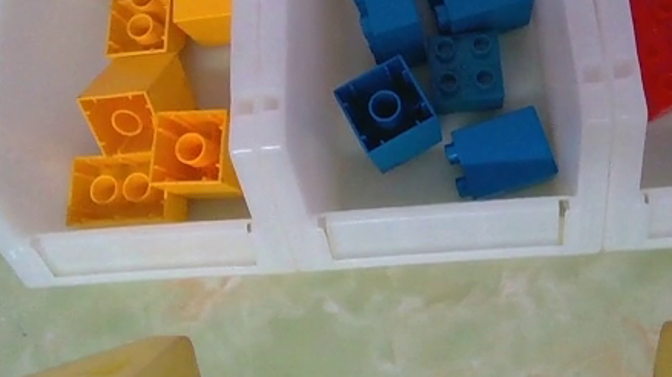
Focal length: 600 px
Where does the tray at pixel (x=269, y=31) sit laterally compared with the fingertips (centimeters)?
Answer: 5.5 cm left
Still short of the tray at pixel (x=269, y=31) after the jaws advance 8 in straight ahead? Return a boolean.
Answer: False
